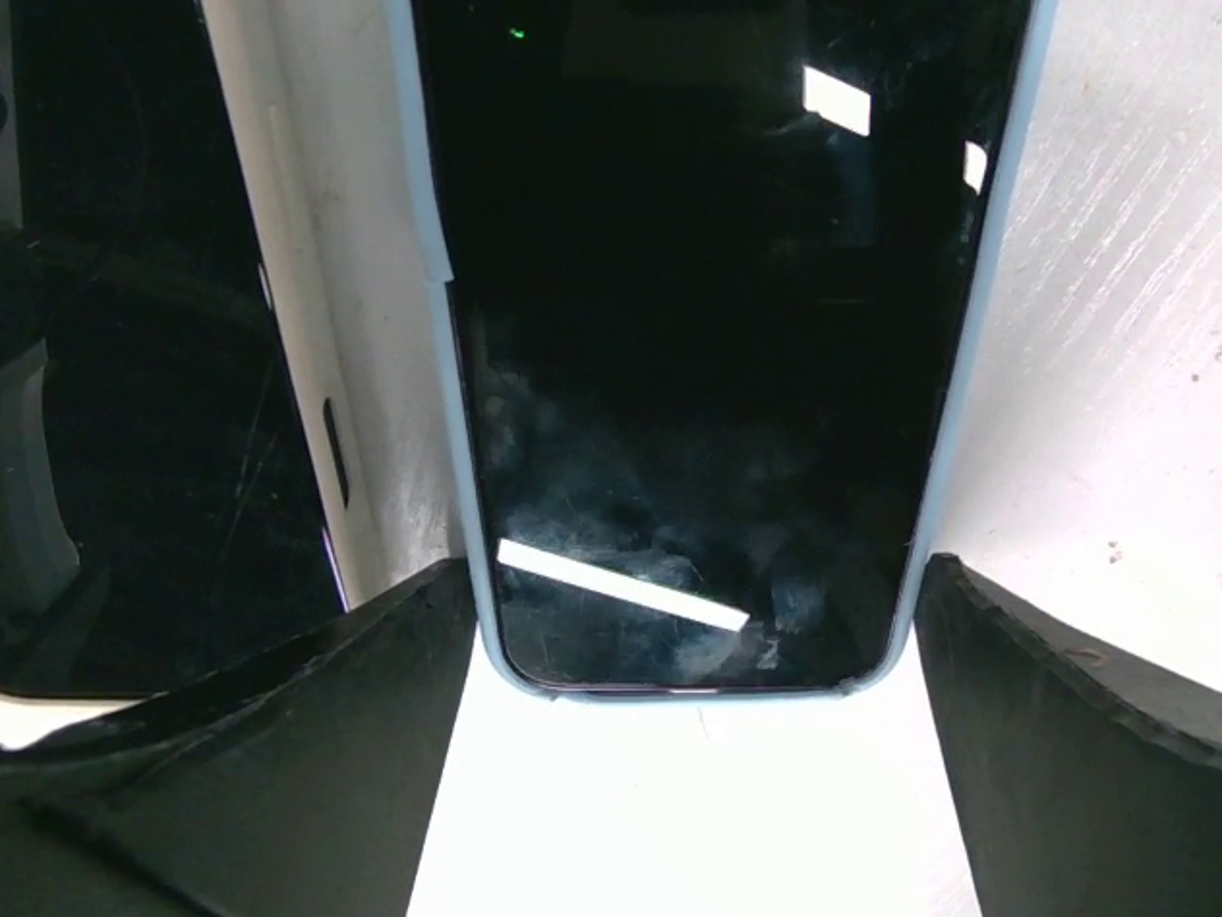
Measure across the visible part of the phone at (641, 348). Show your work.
Physical span ≈ 7.7 cm
Opposite edges: (439, 348), (973, 348)
Span in pixels = 973 - 439 = 534 px
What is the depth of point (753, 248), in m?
0.11
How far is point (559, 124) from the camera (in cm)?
10.1
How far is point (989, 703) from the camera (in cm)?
11.4
